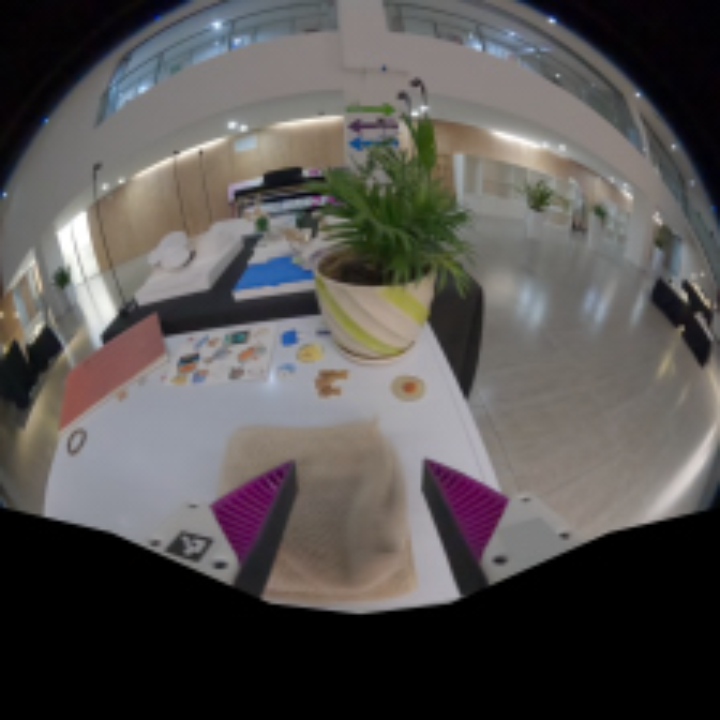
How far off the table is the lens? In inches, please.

11.6 inches

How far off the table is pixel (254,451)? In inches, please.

0.6 inches

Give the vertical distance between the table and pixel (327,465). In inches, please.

0.8 inches

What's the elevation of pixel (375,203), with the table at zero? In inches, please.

9.7 inches

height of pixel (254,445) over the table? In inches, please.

0.6 inches

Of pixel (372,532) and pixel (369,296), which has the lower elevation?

pixel (372,532)

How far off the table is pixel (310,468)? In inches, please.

0.8 inches

